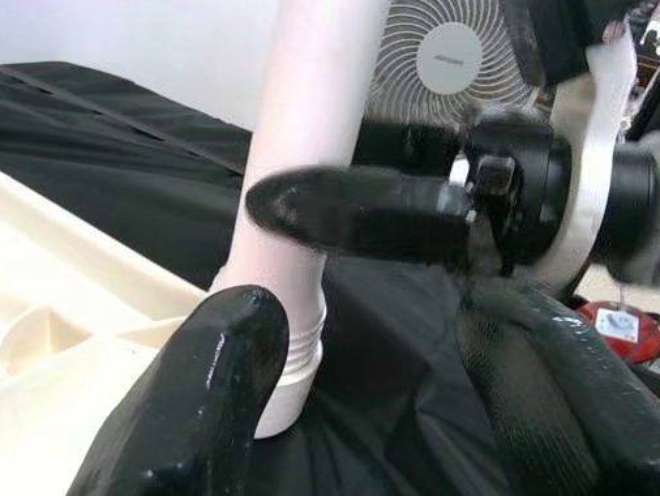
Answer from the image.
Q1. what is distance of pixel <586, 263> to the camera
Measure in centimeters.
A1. ~17.3cm

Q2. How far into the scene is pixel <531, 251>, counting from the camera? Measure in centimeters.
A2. ~16.8cm

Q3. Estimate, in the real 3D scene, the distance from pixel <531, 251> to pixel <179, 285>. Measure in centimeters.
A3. ~14.1cm

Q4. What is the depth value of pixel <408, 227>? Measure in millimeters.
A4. ~142mm

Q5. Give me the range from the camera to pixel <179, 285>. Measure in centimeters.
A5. ~22.4cm

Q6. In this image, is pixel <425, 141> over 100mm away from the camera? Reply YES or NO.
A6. YES

